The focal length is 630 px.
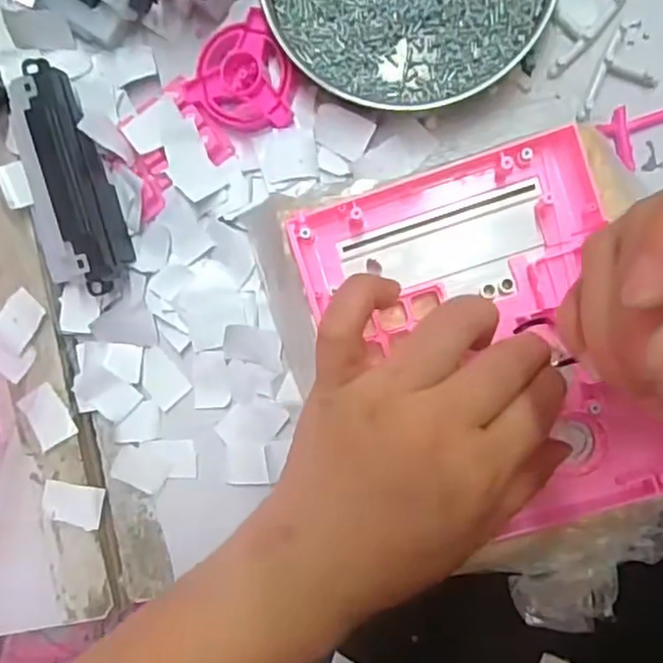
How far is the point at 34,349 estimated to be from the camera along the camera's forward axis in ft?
1.070

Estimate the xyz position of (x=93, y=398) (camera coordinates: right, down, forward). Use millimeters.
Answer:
(-122, 35, 329)

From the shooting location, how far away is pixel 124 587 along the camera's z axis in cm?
33.1

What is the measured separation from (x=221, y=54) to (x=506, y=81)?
0.460ft

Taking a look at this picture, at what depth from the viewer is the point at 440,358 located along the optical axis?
22.7 cm

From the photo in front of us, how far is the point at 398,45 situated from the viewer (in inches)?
12.31

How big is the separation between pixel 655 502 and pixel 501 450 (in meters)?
0.102

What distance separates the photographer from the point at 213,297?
0.321 meters

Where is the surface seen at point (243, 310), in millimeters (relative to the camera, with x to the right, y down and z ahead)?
(-44, -11, 322)

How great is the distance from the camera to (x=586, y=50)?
0.305 metres

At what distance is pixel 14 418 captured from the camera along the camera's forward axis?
32.7 cm

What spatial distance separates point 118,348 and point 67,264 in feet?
0.168

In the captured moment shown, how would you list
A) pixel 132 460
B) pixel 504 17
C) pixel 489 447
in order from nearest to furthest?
pixel 489 447
pixel 504 17
pixel 132 460

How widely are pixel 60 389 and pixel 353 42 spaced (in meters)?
0.226

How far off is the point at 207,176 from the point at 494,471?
0.658ft

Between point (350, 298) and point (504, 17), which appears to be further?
point (504, 17)

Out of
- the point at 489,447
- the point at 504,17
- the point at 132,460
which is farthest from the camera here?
the point at 132,460

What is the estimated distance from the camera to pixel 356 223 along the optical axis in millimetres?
289

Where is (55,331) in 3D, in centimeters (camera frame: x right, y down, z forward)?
(-13.9, 0.0, 32.5)

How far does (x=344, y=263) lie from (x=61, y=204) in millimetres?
133

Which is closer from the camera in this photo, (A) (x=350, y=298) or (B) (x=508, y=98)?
(A) (x=350, y=298)

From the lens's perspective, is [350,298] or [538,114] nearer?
[350,298]

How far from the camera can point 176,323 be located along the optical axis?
1.071ft
